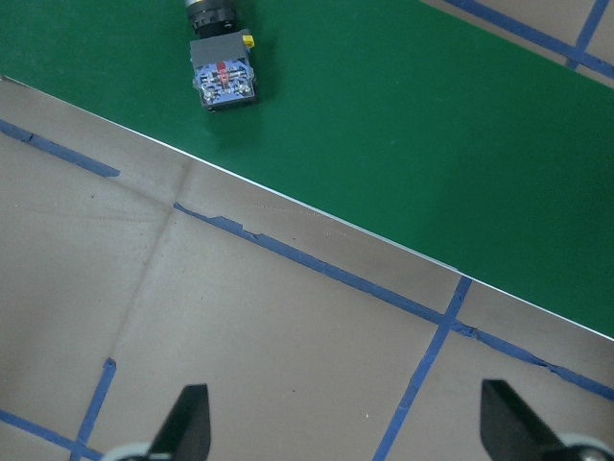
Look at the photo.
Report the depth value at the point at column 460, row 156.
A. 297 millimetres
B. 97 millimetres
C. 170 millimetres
A. 297 millimetres
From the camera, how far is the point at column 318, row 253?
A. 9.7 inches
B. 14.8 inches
B. 14.8 inches
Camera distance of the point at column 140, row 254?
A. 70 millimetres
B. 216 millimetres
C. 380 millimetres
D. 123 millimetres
C. 380 millimetres
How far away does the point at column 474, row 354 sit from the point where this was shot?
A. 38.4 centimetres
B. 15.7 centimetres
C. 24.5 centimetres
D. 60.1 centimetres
A. 38.4 centimetres
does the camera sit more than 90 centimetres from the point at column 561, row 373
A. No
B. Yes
A. No
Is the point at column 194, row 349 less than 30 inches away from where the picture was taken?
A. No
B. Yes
B. Yes
